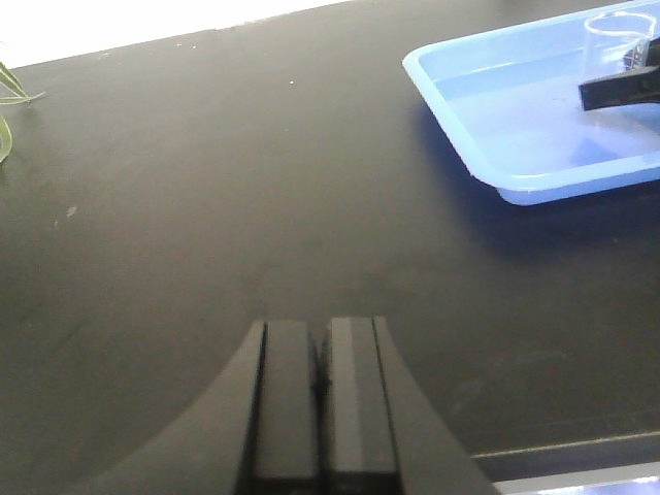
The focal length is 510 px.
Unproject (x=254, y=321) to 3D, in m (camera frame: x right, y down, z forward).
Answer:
(-0.040, 0.055, 0.293)

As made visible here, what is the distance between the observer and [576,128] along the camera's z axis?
0.386m

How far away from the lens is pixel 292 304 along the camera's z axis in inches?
11.73

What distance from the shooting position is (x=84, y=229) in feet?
1.325

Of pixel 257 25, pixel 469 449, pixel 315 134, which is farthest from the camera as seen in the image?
pixel 257 25

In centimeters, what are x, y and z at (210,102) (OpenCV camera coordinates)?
(-12.5, -13.7, 56.1)

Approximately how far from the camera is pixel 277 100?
1.750 ft

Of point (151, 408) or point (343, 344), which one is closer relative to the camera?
point (343, 344)

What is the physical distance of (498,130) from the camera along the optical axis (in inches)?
15.95

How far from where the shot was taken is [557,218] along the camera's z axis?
31.3 cm

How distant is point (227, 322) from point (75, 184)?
0.261 m

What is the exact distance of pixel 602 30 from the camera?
1.316 ft

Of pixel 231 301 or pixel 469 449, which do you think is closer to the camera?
pixel 469 449

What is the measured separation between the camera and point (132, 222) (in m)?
0.399

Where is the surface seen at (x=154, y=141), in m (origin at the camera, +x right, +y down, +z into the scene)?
(-0.170, -0.085, 0.509)

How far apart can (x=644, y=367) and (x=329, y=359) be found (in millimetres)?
197

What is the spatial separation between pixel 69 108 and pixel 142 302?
41.0 cm

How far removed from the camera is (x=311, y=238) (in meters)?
0.341

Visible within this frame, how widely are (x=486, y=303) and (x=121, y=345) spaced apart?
207mm

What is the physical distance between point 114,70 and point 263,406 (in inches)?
28.50

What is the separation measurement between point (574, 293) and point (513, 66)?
11.53 inches

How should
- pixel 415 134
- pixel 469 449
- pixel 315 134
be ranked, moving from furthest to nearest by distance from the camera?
1. pixel 315 134
2. pixel 415 134
3. pixel 469 449

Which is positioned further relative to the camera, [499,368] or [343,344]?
[499,368]
